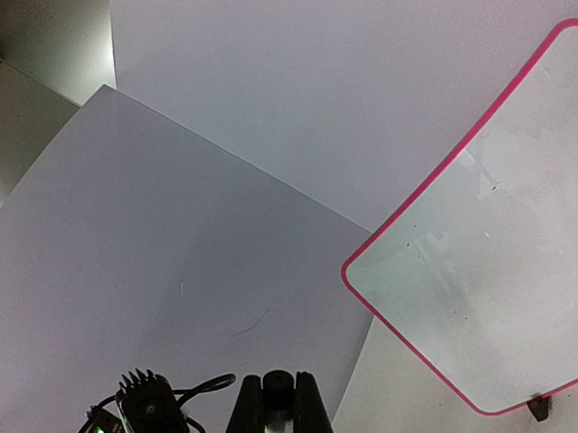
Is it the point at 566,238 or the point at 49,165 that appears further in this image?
the point at 49,165

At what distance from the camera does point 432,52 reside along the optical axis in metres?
0.473

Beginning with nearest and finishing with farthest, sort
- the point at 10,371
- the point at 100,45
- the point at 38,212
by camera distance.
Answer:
the point at 10,371
the point at 38,212
the point at 100,45

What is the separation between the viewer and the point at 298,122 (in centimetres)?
74.4

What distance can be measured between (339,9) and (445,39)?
16.8 cm

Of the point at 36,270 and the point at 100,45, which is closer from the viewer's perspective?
the point at 36,270

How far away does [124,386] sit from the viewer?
0.584 feet

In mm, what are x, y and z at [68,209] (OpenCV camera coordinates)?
(-539, -14, 749)

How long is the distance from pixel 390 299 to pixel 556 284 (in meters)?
0.171

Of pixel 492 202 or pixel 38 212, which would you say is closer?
pixel 492 202

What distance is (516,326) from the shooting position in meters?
0.283

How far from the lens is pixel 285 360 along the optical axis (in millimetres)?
790

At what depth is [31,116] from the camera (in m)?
1.141

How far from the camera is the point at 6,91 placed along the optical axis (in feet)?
3.717

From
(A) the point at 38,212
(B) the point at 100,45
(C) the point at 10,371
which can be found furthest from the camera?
(B) the point at 100,45

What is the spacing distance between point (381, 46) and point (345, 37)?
0.061 m

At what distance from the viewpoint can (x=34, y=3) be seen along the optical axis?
2.923ft

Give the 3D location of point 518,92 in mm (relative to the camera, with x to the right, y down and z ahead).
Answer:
(176, -93, 220)

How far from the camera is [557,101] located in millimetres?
209

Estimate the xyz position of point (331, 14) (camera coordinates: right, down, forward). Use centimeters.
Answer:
(6.8, -31.7, 49.4)

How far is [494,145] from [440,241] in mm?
95

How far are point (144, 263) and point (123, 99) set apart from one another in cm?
48.9

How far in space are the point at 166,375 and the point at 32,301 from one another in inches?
14.02
